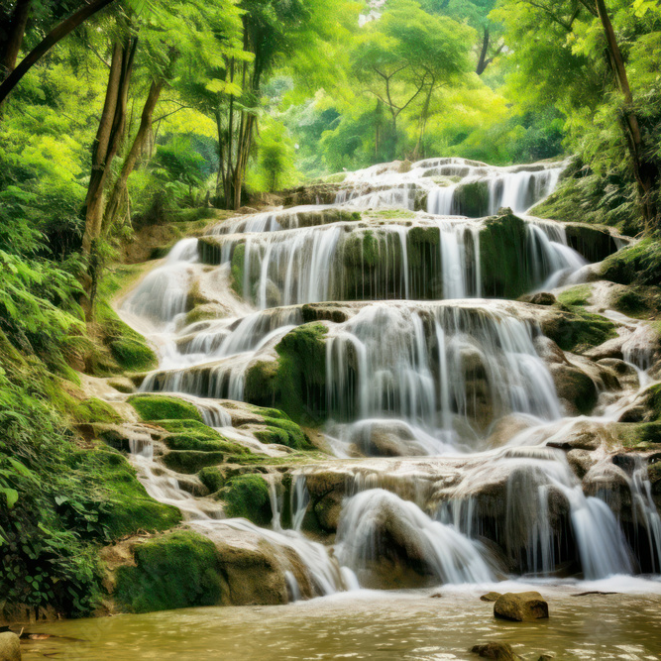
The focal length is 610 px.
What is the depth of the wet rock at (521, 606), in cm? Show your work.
Opposite edges: (493, 608), (547, 605)
Real size ≈ 38.0 cm
Apparent size = √((547 - 493)² + (608 - 605)²) = 54 px
Distance = focal length × real size / apparent size = 610 × 38.0 / 54 = 429.3 cm
